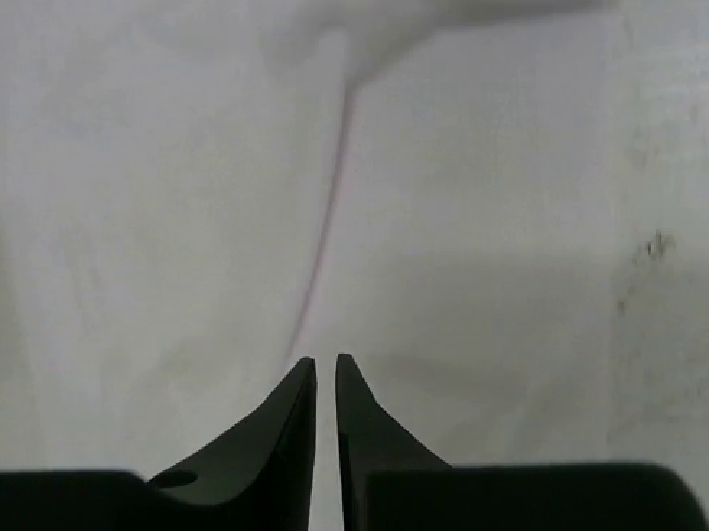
Is point (351, 237) or is point (623, 248) the farther one from the camera? -> point (351, 237)
From point (423, 104), how far is point (12, 189)? Answer in inches. Number only. -> 9.5
distance from camera to point (12, 189)? Answer in inches. Number only. -> 12.1
depth of point (353, 296)
Answer in inches. Number only. -> 8.2
How far does point (107, 429) lie from the point of view of this shot? Answer in inches. Number only. -> 11.2
